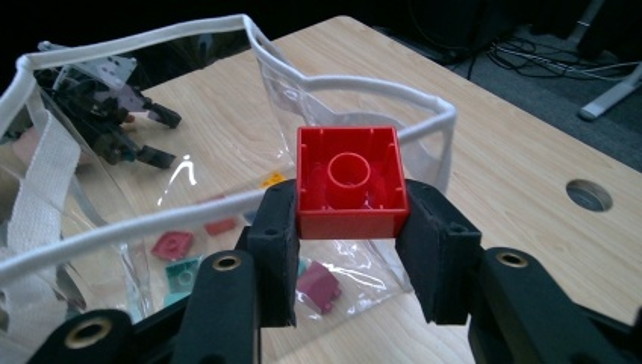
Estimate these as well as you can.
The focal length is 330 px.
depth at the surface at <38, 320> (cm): 14.8
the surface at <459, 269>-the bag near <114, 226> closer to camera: surface at <459, 269>
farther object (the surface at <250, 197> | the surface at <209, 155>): surface at <209, 155>
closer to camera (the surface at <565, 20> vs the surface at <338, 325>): surface at <338, 325>
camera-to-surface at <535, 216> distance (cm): 37.5
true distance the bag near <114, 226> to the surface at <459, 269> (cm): 12.7
